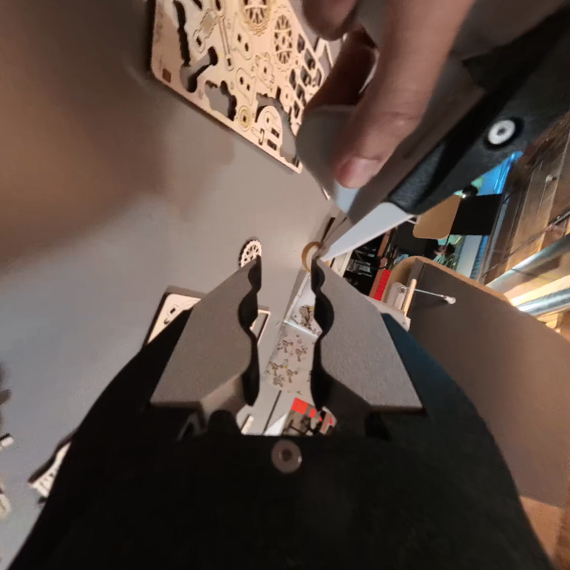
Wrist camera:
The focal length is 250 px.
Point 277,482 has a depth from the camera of 47 mm.
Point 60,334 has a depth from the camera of 113 mm.
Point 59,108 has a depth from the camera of 89 mm.
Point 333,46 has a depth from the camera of 243 mm.
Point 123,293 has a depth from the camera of 133 mm.
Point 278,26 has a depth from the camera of 165 mm.
